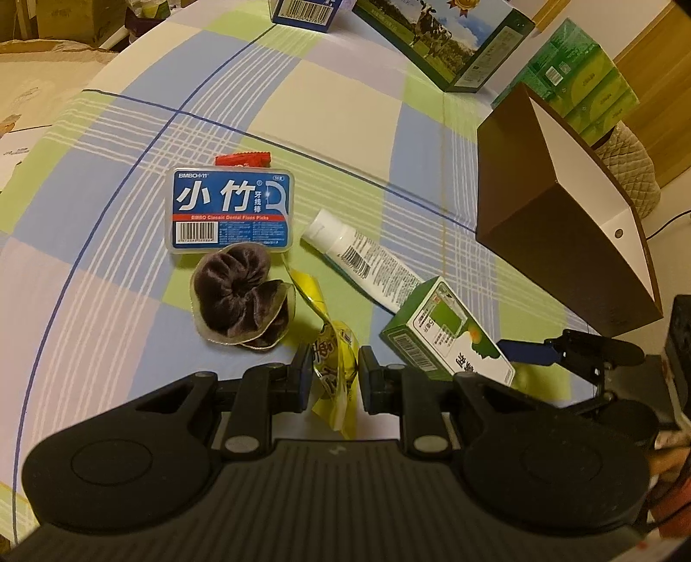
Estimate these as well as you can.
Along the camera's viewing axis, point x=461, y=256 is 31.4 centimeters out.
Comparing how far point x=545, y=107 and point x=131, y=163 are from the camera, the nearer is point x=131, y=163.
In this image, the depth of point x=405, y=256 is roughly 28.4 centimeters.
